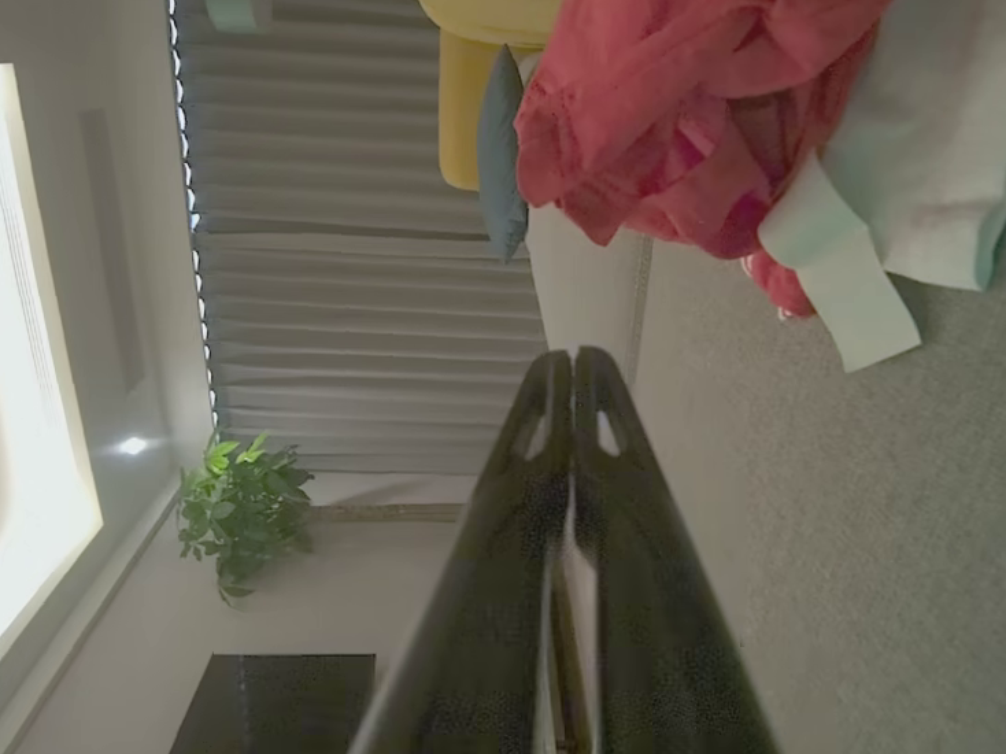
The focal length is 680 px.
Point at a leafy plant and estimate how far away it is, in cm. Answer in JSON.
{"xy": [244, 501], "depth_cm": 346.8}
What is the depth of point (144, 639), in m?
3.094
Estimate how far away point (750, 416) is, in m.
0.263
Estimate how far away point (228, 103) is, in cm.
363.4
